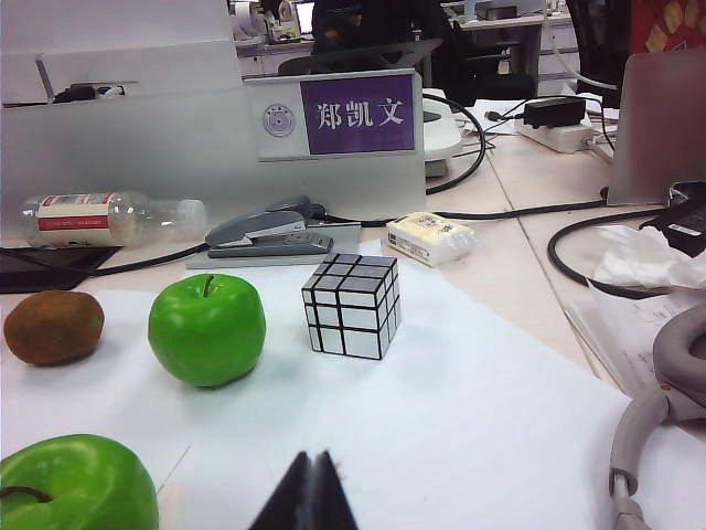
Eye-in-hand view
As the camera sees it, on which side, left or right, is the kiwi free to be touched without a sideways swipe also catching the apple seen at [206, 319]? left
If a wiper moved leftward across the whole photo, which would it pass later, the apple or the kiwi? the kiwi
